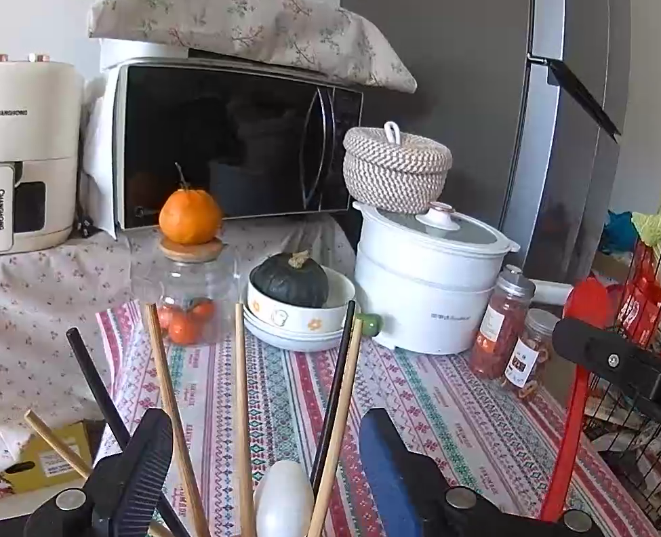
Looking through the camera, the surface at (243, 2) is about 52.3 cm away.
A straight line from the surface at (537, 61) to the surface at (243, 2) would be 54.1 cm long.
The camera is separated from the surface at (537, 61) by 66.1 cm.
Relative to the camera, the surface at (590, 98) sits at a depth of 81.7 cm.
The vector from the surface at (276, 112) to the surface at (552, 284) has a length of 57.1 cm.
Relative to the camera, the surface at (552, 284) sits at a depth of 69.0 cm.
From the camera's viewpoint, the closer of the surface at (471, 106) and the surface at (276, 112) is the surface at (276, 112).
